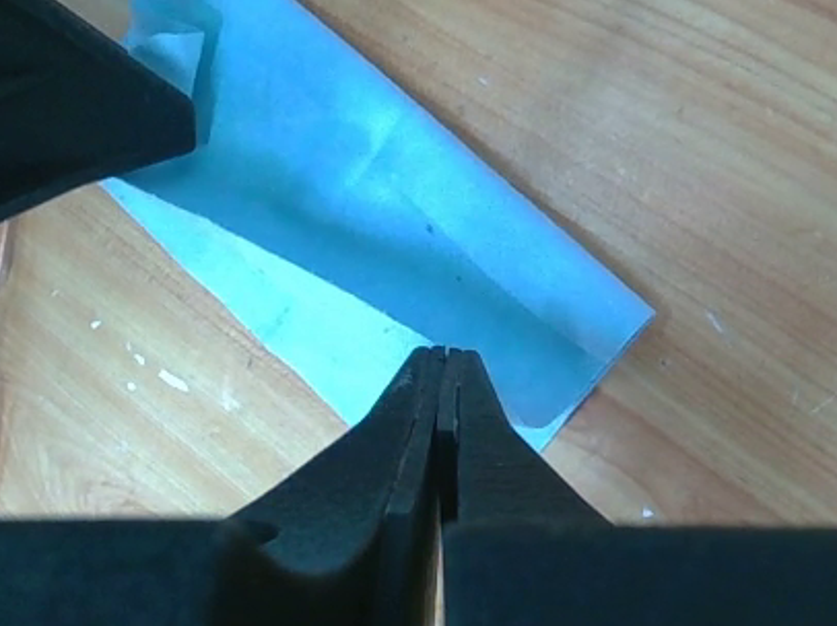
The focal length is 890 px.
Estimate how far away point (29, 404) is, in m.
0.232
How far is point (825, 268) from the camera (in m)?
0.157
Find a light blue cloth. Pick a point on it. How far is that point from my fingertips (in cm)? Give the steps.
Where the fingertips would meet: pixel (446, 371), depth ≈ 14.9 cm
Light blue cloth: pixel (353, 233), depth ≈ 19.0 cm
Forward = object depth - fingertip depth = 19.0 - 14.9 = 4.1 cm
Right of the fingertips ≈ -2.2 cm
Down from the fingertips ≈ -2.4 cm
Distance = √(forward² + right² + down²) = √(4.1² + (-2.2)² + (-2.4)²) = 5.2 cm
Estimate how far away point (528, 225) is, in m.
0.174
